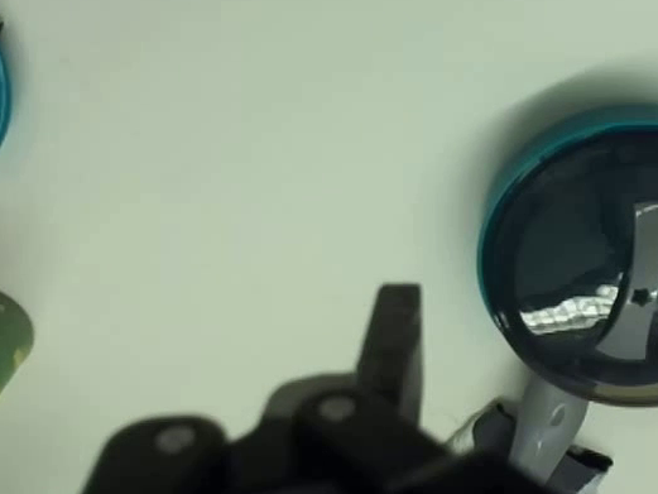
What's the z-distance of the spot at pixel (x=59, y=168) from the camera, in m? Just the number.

0.377

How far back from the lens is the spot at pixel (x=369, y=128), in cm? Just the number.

34.8

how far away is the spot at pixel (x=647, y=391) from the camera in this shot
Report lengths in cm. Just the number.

34.8

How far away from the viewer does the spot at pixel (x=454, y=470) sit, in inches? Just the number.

3.8

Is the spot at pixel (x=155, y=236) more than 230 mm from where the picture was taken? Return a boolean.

true

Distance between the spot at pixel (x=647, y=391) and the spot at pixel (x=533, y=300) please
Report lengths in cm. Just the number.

6.1

